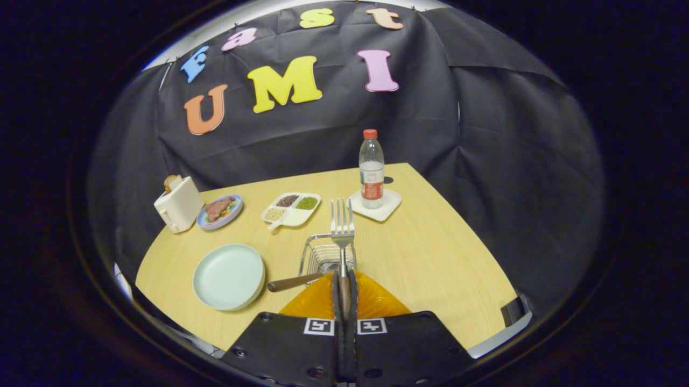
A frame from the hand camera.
the white coaster at pixel (378,213) depth value = 43 cm
deeper object, the spot at pixel (300,202) vs the spot at pixel (381,263) = the spot at pixel (300,202)
the spot at pixel (432,123) vs the spot at pixel (420,159) nearer camera = the spot at pixel (432,123)
